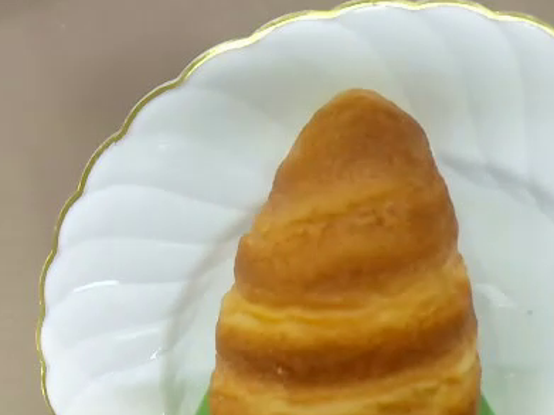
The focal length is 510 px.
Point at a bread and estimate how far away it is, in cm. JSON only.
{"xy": [347, 388], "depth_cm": 10.1}
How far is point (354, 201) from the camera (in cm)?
10.4
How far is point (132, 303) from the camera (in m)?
0.136
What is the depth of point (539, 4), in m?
0.121
